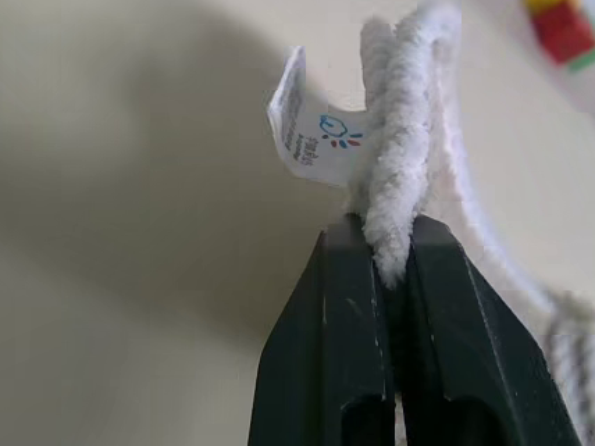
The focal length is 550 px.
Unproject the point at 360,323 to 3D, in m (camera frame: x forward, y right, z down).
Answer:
(0.066, 0.007, 0.012)

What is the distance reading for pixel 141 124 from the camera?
5.76 inches

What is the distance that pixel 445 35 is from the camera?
0.12 meters

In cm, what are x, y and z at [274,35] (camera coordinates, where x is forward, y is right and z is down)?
(20.2, -0.9, -7.0)

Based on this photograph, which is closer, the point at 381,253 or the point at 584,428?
the point at 381,253

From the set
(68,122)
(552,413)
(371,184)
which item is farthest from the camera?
(68,122)

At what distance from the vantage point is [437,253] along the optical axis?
73 millimetres

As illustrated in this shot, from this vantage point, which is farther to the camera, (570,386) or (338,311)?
(570,386)

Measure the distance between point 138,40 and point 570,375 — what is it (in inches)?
8.26

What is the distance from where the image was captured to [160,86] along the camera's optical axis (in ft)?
0.51

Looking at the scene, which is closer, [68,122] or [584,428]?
[68,122]

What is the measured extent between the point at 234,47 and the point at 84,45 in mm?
54

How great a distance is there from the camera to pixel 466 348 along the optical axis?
0.06m

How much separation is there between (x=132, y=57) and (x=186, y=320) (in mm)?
76

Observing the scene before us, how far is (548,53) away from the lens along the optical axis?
0.48 meters

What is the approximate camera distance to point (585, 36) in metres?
0.47

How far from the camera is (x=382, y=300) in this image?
0.240 feet

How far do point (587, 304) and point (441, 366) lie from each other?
0.837 feet

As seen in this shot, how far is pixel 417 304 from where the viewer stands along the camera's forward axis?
6.8 centimetres

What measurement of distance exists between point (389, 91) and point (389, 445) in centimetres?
6.2

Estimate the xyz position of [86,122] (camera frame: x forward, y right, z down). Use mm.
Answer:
(136, -52, -25)

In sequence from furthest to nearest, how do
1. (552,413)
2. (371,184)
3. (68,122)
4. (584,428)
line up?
(584,428) > (68,122) > (371,184) > (552,413)
